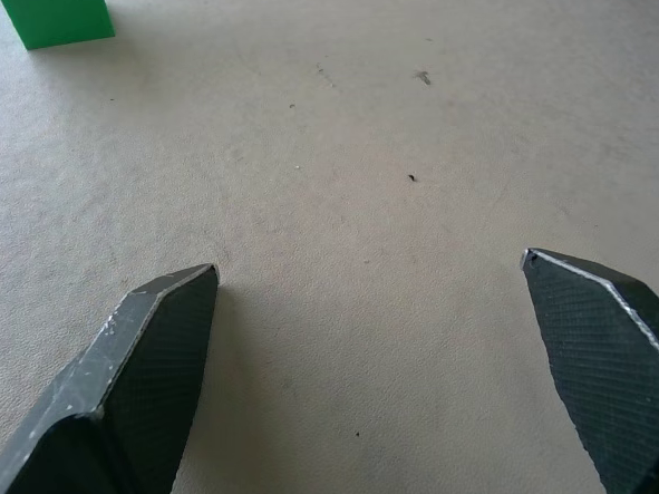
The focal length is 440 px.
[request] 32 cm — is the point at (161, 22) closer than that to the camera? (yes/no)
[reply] Yes
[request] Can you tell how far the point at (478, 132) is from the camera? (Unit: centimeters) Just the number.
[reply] 14.8
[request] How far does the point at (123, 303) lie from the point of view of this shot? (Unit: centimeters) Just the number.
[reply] 7.7
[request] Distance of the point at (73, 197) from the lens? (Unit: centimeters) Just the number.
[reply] 11.1
